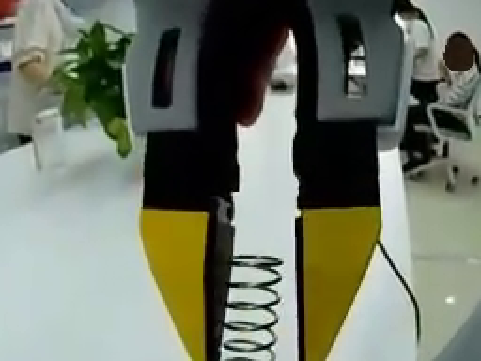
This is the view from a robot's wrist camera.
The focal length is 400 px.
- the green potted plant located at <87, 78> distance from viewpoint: 70 cm.
